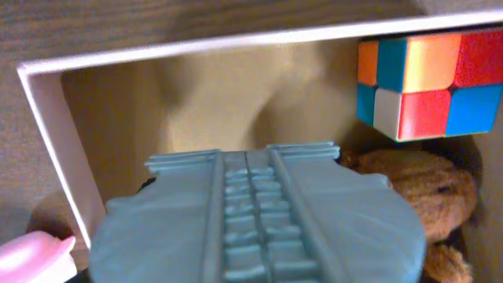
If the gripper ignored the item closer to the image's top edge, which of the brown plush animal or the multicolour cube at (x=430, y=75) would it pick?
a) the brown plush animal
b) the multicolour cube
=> a)
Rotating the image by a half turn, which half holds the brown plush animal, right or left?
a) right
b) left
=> b)
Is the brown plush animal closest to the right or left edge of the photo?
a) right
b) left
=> a)
